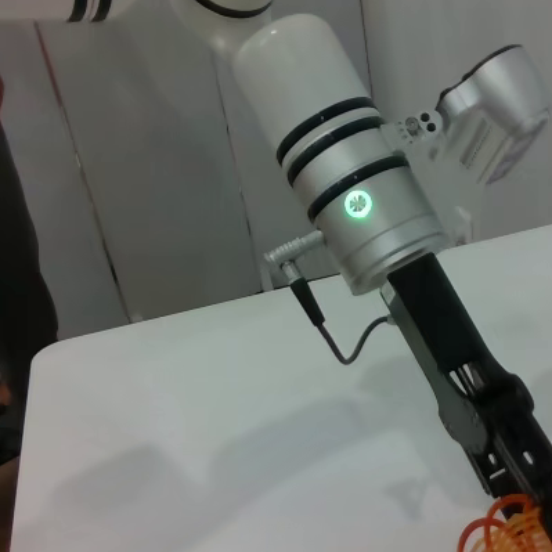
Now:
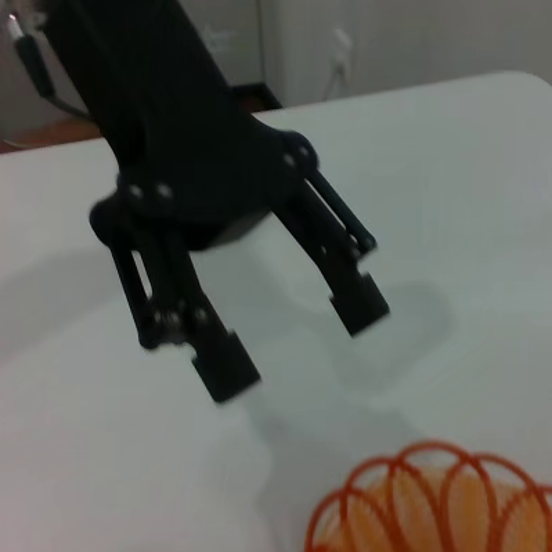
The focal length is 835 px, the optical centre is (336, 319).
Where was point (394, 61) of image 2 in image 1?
[514, 223]
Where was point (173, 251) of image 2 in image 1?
moved
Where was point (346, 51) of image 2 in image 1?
[470, 223]
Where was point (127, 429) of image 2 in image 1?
[303, 509]
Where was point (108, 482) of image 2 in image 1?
[290, 549]
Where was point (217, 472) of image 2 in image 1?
[380, 538]
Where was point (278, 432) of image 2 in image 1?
[430, 505]
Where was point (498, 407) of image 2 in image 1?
out of view
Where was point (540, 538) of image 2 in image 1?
out of view
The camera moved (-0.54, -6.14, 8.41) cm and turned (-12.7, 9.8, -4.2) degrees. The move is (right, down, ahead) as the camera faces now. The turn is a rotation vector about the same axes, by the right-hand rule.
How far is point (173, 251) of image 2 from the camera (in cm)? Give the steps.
Match in image 1: it moved, so can't triangulate
Estimated depth ≈ 27.8 cm
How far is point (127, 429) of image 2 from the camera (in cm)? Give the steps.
Match in image 1: (303, 509)
Lens distortion: small
Without the rotation = (303, 509) rotated by (12.7, -9.8, 4.2) degrees = (153, 314)
Parallax in y = 314 − 429 = -115 px
Pixels from centre = 314 − 319 = -5 px
Depth = (focal length × move down − pixels from centre × move ahead) / parallax = (835 × (-6.14) − (-5) × 8.41) / (-115) = (-5126.9 − (-42.05)) / (-115) = -5084.85 / (-115) = 44.2 cm
